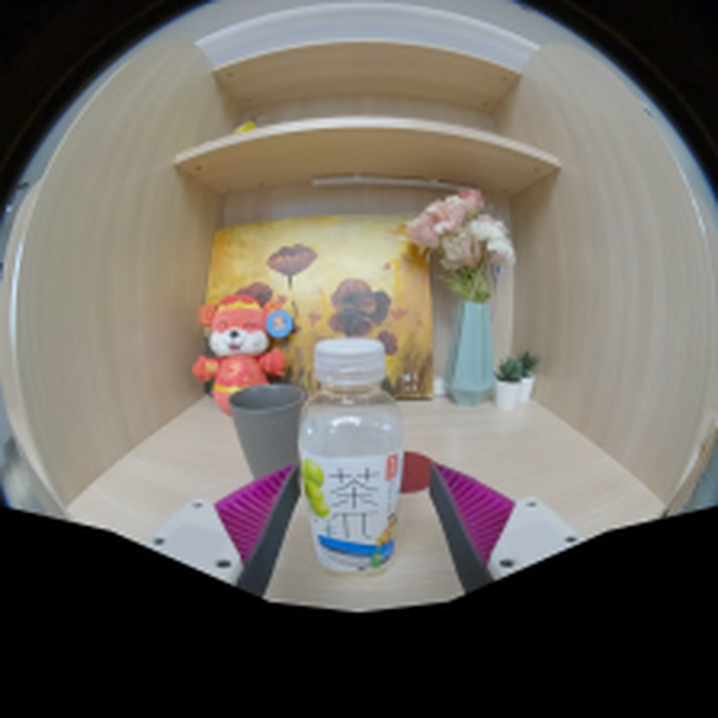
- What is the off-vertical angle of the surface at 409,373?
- About 10 degrees.
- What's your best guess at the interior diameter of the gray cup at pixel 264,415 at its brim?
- About 8 centimeters.
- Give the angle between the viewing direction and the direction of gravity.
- About 78 degrees.
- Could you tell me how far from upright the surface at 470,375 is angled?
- About 8 degrees.
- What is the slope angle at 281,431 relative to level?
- About 82 degrees.
